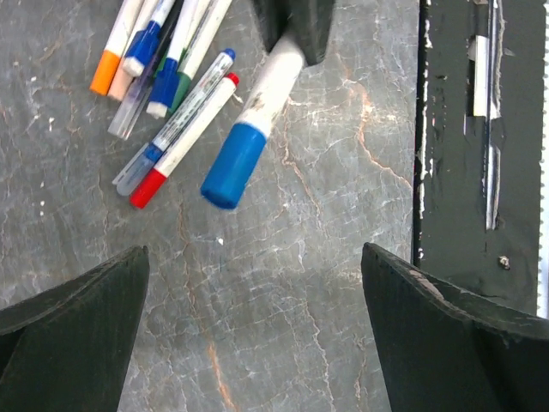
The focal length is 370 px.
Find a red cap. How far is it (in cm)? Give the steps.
Location: (153, 180)
Endpoints: (134, 205), (160, 173)
Apparent span = sqrt((160 - 134)**2 + (205 - 173)**2) = 41 px
Real span ~ 3.0 cm
Depth = focal length * real span / apparent span = 370 * 3.0 / 41 = 27.1 cm
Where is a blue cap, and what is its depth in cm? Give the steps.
Location: (229, 175)
Endpoints: (214, 204), (253, 127)
Apparent span = sqrt((253 - 214)**2 + (204 - 127)**2) = 86 px
Real span ~ 3.2 cm
Depth = focal length * real span / apparent span = 370 * 3.2 / 86 = 13.8 cm
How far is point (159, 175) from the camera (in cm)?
27.0
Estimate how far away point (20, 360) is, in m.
0.068
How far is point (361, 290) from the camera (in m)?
0.305
